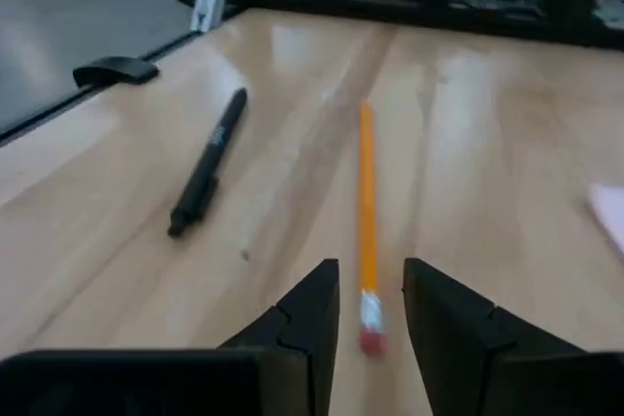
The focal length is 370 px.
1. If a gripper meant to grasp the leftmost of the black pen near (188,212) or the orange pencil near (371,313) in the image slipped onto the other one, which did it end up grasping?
the orange pencil
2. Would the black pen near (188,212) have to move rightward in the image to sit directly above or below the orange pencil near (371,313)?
yes
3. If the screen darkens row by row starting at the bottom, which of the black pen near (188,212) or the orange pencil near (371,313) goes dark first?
the orange pencil
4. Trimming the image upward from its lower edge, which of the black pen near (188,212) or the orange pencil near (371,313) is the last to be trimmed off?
the black pen
